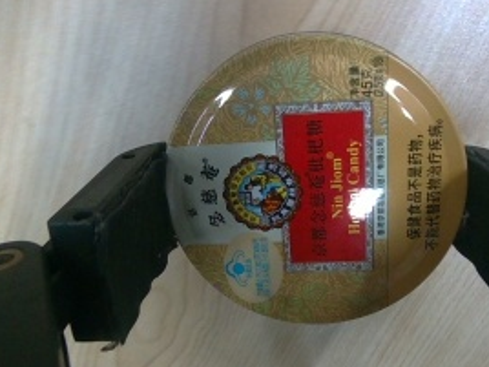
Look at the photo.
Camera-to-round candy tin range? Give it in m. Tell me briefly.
I'd estimate 0.086 metres.
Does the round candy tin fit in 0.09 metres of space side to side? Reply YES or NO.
YES
